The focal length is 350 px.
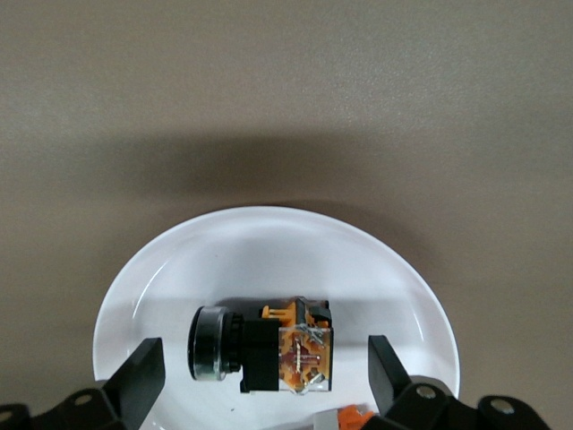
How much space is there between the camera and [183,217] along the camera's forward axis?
17.8 cm

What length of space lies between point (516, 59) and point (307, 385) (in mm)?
173

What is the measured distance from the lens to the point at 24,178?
0.585 ft

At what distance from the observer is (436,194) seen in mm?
165

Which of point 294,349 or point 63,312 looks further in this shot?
point 63,312

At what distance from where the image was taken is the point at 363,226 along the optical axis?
0.567ft

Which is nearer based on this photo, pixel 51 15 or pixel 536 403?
pixel 51 15

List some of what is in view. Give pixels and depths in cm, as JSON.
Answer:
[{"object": "switch", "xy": [269, 351], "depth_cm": 15.9}]

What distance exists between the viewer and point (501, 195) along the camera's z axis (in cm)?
16.3

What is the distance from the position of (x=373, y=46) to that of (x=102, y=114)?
0.131 metres

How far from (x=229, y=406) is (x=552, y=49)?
240 mm

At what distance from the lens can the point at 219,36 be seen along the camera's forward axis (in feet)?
0.507

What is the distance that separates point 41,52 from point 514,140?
22.3 centimetres

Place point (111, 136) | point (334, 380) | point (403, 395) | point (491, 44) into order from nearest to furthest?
1. point (403, 395)
2. point (491, 44)
3. point (111, 136)
4. point (334, 380)

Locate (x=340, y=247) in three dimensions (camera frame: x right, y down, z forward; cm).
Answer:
(2.5, 1.5, 16.6)

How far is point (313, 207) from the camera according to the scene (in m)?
0.172

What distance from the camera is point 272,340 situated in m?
0.159

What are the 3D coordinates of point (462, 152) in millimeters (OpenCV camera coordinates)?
(80, -29, 159)
